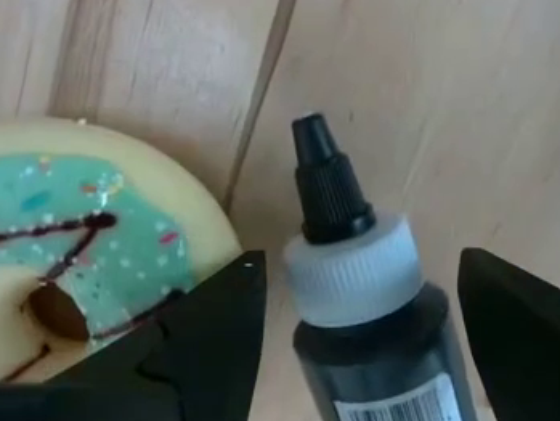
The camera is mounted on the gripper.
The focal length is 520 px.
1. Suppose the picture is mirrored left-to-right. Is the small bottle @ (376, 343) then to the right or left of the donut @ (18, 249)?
left
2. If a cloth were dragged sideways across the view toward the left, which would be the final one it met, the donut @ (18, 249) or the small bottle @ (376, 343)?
the donut
